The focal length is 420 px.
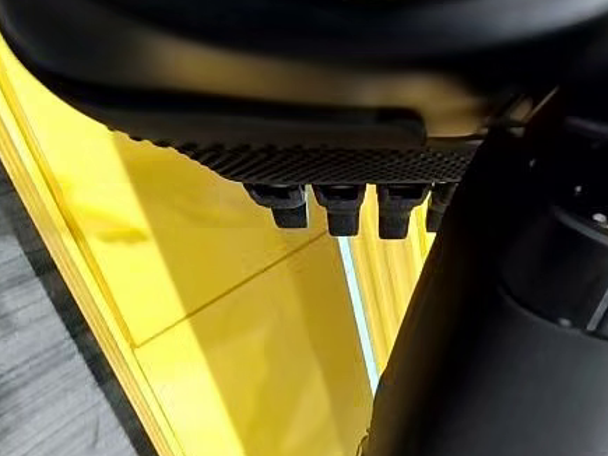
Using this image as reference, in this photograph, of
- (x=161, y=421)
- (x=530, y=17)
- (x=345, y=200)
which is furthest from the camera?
(x=161, y=421)

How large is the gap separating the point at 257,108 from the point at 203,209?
0.54m

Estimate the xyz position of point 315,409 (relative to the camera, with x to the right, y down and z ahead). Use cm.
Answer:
(2.1, 35.0, 79.6)

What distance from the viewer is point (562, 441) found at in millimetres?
67

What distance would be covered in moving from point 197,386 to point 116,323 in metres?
0.15

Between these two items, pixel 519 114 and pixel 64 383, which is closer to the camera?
pixel 519 114

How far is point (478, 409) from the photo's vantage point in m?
0.07

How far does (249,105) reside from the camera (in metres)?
0.07

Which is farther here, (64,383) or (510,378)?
(64,383)

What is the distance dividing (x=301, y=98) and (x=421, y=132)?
0.065ft

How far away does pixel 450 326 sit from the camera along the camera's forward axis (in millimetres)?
72

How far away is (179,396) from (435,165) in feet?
1.87

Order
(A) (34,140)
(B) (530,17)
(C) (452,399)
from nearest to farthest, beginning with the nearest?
(B) (530,17), (C) (452,399), (A) (34,140)

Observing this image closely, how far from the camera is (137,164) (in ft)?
1.73

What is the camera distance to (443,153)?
83 millimetres

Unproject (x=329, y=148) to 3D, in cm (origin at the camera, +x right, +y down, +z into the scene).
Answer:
(0.5, -1.5, 8.4)

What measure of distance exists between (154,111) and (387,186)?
7.8 centimetres

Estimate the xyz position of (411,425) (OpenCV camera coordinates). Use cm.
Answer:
(2.2, 4.1, 8.3)

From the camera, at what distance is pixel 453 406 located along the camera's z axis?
7.5cm

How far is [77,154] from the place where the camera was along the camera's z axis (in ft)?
1.58

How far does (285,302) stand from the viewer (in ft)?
2.35

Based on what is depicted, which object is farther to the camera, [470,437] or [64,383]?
[64,383]

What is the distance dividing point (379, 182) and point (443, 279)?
0.122 feet
